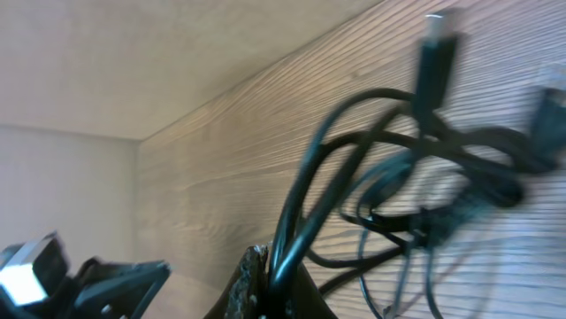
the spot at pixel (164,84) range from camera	51.9 cm
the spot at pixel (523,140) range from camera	22.5 cm
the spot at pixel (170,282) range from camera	72.6 cm
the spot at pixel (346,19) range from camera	35.5 cm
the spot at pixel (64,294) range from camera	26.7 cm
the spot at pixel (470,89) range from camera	25.4 cm
